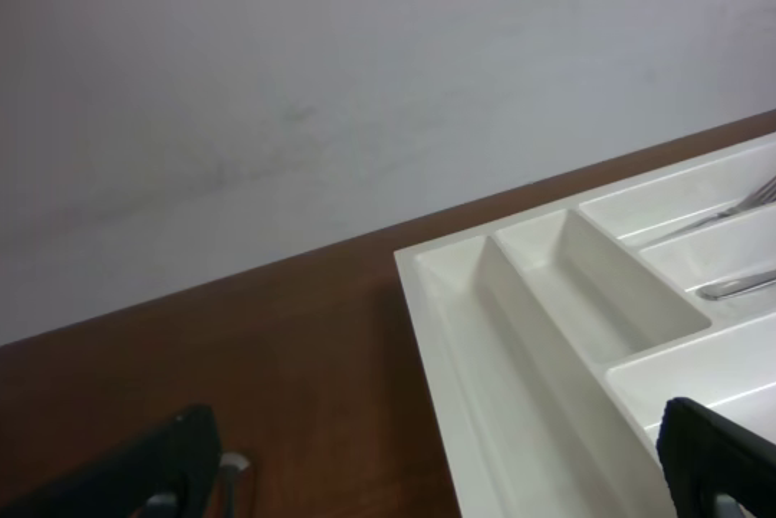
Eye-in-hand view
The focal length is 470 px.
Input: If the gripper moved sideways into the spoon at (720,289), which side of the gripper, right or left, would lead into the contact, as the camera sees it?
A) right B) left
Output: A) right
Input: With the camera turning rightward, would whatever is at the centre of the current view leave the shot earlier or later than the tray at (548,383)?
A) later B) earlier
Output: B) earlier
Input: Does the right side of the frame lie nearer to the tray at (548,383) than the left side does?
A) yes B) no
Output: A) yes
